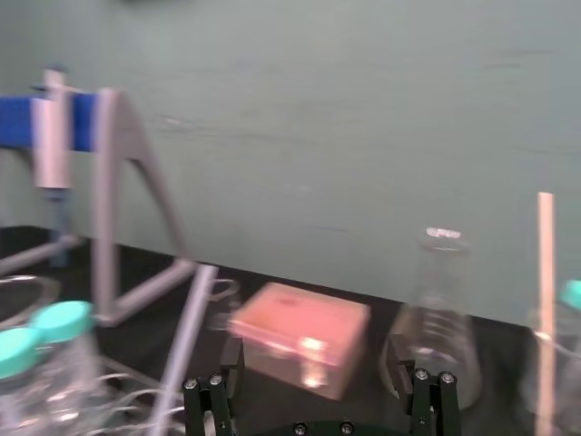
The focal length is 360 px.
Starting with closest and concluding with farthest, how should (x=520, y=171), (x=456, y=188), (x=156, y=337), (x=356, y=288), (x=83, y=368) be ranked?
(x=83, y=368) → (x=156, y=337) → (x=520, y=171) → (x=456, y=188) → (x=356, y=288)

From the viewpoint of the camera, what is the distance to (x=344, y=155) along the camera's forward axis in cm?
70.0

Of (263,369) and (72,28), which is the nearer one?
(263,369)

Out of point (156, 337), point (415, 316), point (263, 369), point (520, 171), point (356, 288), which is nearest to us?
point (415, 316)

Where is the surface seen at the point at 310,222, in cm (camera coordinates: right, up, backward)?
(3.5, 0.2, -79.1)

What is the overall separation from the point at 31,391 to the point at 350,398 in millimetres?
249

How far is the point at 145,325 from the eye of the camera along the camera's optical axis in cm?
44.2

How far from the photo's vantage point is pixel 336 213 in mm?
754

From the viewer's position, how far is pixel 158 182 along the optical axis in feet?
1.578

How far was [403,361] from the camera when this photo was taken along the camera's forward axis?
0.158 m

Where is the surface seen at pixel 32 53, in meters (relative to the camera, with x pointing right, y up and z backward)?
(-0.726, 0.473, -0.983)

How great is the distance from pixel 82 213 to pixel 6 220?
568 millimetres

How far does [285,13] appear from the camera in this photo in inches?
25.71

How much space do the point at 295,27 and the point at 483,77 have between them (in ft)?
1.106

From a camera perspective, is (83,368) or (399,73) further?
(399,73)

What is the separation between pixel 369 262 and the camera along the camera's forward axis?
76.1 cm

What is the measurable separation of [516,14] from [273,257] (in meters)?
0.646

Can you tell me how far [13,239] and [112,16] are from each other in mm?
543

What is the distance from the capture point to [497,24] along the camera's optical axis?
20.74 inches

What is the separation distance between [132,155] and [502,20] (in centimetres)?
55.8

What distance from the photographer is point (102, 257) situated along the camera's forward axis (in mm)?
425

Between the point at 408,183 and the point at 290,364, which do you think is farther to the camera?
the point at 408,183

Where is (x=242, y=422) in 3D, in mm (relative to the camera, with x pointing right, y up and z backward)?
(-45, -174, -310)
